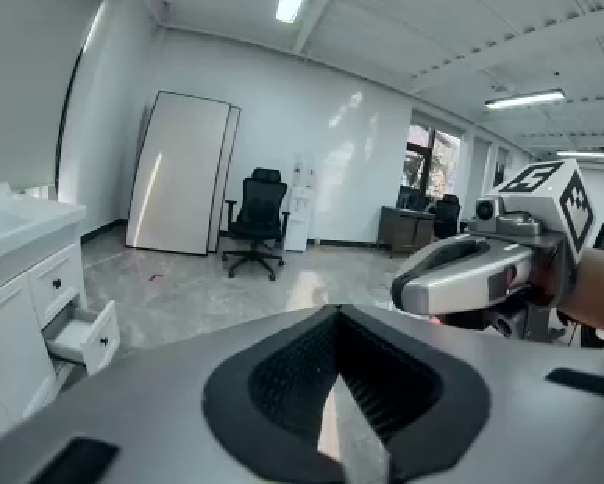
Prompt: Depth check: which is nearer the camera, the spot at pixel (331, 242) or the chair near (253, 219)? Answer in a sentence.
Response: The closer one is the chair near (253, 219).

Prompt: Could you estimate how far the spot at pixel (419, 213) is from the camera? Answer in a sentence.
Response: It's about 11.7 feet away.

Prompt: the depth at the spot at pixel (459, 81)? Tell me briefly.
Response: Maybe 8.4 feet.

